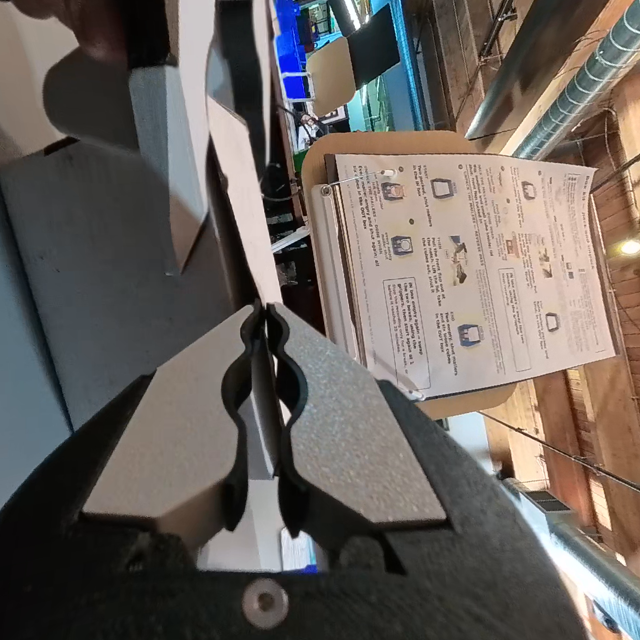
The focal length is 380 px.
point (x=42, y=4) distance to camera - 14 cm
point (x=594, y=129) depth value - 421 cm
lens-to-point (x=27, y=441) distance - 15 cm
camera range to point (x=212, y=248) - 14 cm
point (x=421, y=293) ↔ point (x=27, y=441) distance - 40 cm
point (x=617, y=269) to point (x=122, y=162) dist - 501 cm
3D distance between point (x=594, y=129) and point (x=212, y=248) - 515 cm
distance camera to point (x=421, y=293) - 46 cm
